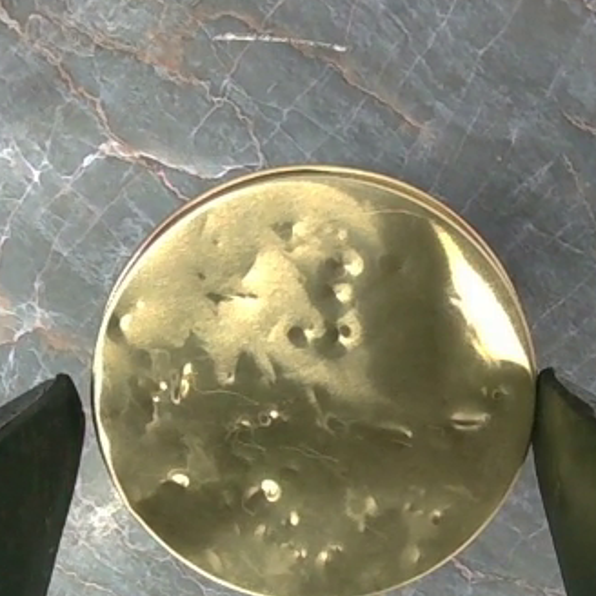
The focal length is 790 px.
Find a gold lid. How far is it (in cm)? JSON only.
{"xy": [315, 349], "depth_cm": 14.2}
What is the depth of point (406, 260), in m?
0.14
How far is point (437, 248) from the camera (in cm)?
13.9
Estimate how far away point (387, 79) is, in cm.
19.9
